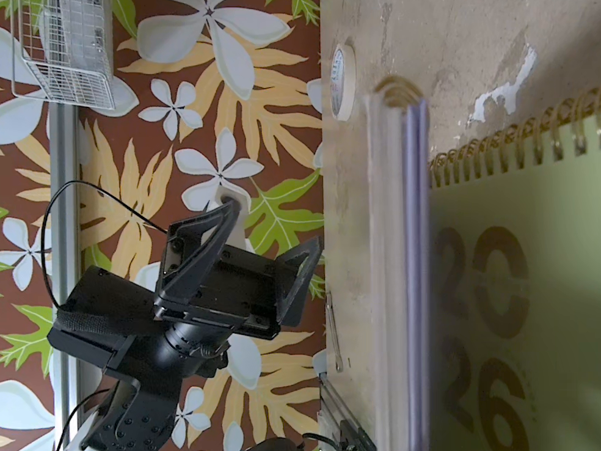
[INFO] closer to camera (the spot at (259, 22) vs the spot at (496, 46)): The spot at (496, 46)
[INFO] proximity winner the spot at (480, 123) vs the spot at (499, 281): The spot at (499, 281)
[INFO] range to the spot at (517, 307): 118 millimetres
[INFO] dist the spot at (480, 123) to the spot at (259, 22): 686 millimetres
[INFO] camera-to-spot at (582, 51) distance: 173 millimetres
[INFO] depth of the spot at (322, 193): 847 millimetres
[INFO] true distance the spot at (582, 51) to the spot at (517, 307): 130 millimetres
